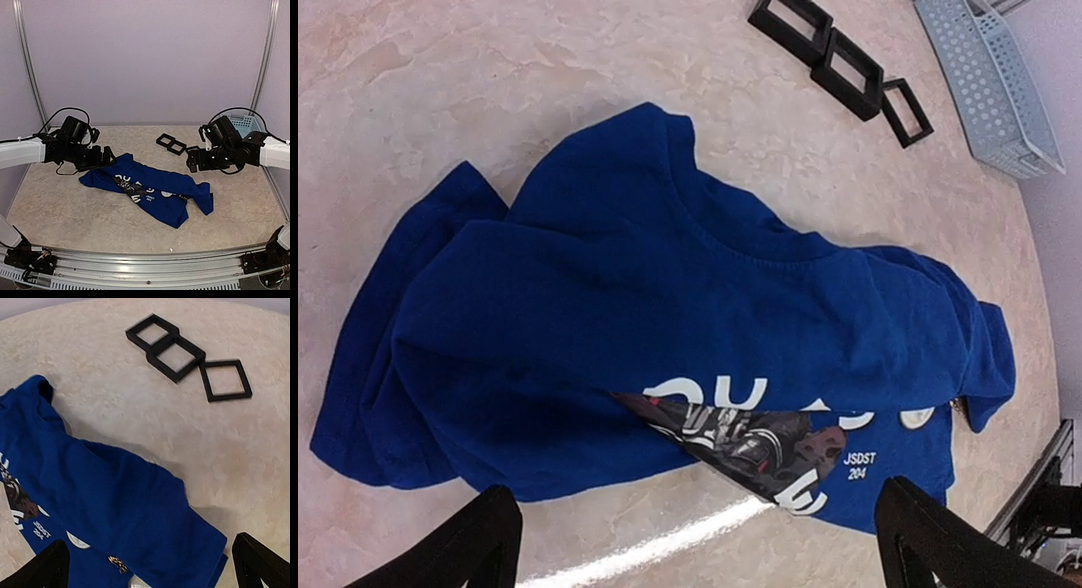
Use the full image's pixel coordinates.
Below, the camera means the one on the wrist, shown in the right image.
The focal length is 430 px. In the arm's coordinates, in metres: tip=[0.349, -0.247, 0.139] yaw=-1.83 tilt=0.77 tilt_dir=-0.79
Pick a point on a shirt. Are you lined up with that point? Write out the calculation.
Shirt: pixel (666, 318)
Where the gripper would land if lowered straight down: (592, 450)
Gap right in the image ≈ 0.026 m
Gap up in the image ≈ 0.059 m
Image right, in the arm's axes = (cos(yaw), sin(yaw)) = (cos(-1.83), sin(-1.83)) = (-0.256, -0.967)
Image up, in the arm's axes = (-sin(yaw), cos(yaw)) = (0.967, -0.256)
Move = gap right · image right + gap up · image up = 0.026 · (-0.256, -0.967) + 0.059 · (0.967, -0.256) = (0.050, -0.040) m
Target = tip + move = (0.349, -0.247) + (0.050, -0.040) = (0.399, -0.287) m
Length of the move = √(0.050² + (-0.040)²) = 0.064 m
Lined up (within 0.02 m)? 0.064 ≥ 0.02, so no
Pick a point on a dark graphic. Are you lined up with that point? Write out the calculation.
Dark graphic: pixel (770, 444)
Where the gripper would land if lowered straight down: (592, 450)
Gap right in the image ≈ 0.099 m
Gap up in the image ≈ -0.003 m
Image right, in the arm's axes = (cos(yaw), sin(yaw)) = (cos(-1.83), sin(-1.83)) = (-0.256, -0.967)
Image up, in the arm's axes = (-sin(yaw), cos(yaw)) = (0.967, -0.256)
Move = gap right · image right + gap up · image up = 0.099 · (-0.256, -0.967) + (-0.003) · (0.967, -0.256) = (-0.028, -0.095) m
Target = tip + move = (0.349, -0.247) + (-0.028, -0.095) = (0.321, -0.342) m
Length of the move = √((-0.028)² + (-0.095)²) = 0.099 m
Lined up (within 0.02 m)? 0.099 ≥ 0.02, so no
